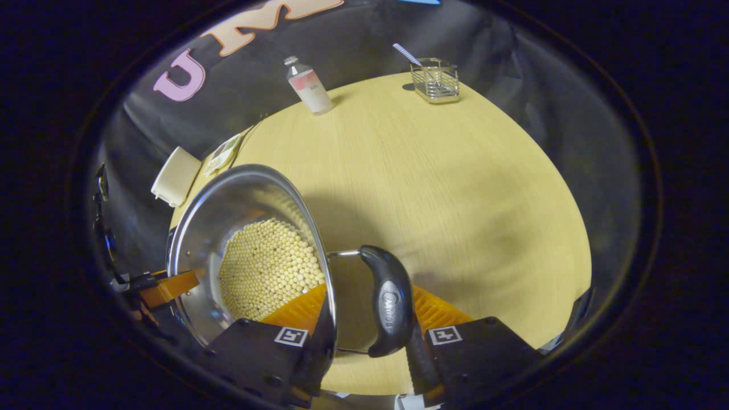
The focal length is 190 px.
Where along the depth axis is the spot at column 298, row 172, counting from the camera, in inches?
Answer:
12.0 in
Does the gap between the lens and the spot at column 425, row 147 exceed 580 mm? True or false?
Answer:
False
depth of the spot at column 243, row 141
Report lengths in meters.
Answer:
0.471 m
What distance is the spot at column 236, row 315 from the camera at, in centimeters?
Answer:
16.1 cm
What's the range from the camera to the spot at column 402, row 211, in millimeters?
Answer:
215 mm
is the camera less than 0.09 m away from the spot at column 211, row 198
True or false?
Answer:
False
